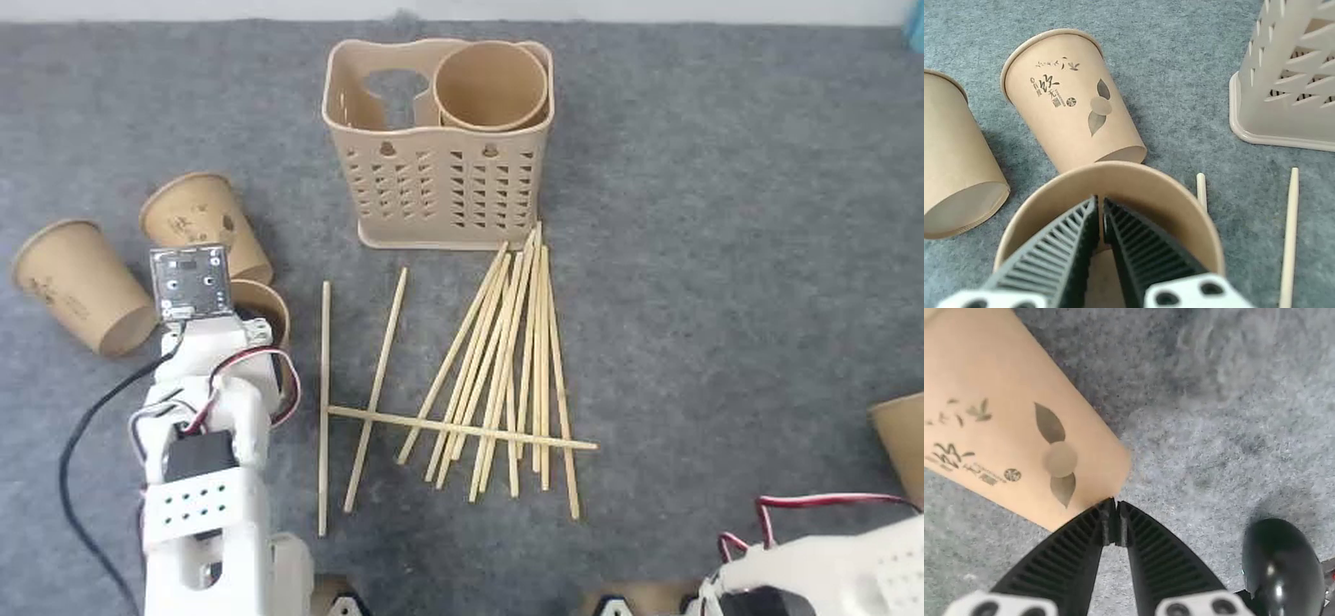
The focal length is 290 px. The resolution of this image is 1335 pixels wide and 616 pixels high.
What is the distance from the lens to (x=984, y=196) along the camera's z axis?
0.585 feet

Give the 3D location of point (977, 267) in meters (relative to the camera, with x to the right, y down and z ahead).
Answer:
(-0.096, 0.072, 0.185)

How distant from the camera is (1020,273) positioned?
0.267 ft

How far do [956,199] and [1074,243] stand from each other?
0.099 metres

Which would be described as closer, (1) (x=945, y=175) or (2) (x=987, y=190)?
(1) (x=945, y=175)

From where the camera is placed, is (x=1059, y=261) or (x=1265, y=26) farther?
(x=1265, y=26)

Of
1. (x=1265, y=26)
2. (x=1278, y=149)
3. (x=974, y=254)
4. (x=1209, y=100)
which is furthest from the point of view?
(x=1209, y=100)

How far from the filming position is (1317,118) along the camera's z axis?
0.609 ft

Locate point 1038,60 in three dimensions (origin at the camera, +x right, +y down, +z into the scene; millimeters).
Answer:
(-54, -56, 173)

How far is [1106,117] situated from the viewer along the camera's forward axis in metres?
0.164

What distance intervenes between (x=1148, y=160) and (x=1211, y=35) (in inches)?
5.76

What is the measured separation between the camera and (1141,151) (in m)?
0.180

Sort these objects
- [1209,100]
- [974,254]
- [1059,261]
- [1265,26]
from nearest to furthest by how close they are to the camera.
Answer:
1. [1059,261]
2. [1265,26]
3. [974,254]
4. [1209,100]

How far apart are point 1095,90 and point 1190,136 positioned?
0.089 m

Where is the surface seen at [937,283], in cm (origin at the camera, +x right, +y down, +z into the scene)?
(-12.0, 8.1, 18.1)

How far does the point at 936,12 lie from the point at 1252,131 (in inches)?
13.54

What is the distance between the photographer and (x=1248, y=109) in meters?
0.198

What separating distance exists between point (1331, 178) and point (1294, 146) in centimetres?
3.2

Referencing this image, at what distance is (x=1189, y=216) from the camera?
11.1cm

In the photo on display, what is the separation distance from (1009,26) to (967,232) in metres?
0.207

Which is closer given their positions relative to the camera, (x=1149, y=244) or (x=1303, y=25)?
(x=1149, y=244)

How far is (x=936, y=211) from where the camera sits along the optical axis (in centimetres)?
15.4

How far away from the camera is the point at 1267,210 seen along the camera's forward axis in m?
0.193
